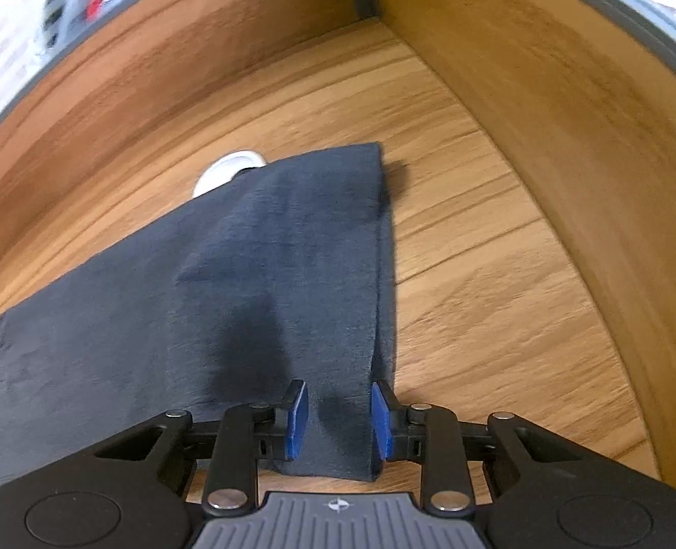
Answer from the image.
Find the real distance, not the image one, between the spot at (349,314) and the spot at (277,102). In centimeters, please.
19.8 centimeters
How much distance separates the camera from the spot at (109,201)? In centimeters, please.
31.3 centimeters
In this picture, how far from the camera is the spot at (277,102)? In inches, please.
11.2 inches
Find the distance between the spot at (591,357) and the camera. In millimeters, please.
140 millimeters
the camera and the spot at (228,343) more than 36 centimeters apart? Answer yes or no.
no
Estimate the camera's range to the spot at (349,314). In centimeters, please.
18.4 centimeters
